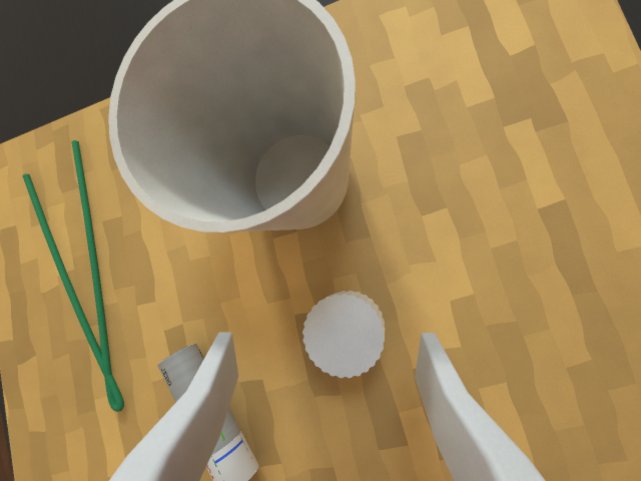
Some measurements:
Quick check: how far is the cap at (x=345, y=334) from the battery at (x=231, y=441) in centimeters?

8.0 cm

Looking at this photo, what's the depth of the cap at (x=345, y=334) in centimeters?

14.4 cm

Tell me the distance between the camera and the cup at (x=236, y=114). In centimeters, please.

15.1 cm

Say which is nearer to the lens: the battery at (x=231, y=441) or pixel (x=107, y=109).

the battery at (x=231, y=441)

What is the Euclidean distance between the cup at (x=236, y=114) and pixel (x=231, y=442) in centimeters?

15.5 cm

